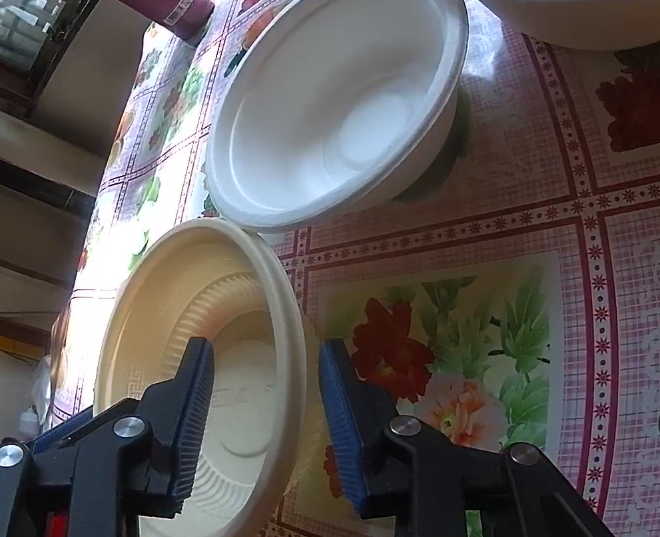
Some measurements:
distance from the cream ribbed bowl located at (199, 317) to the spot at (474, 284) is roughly 13.5 cm
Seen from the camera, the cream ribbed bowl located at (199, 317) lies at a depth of 20.1 cm.
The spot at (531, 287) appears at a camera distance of 11.9 cm.
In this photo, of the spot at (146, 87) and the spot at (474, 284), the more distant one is the spot at (146, 87).
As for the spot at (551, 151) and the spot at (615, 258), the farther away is the spot at (551, 151).
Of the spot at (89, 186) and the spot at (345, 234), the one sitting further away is the spot at (89, 186).
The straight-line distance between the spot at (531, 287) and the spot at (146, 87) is 45.5 cm.
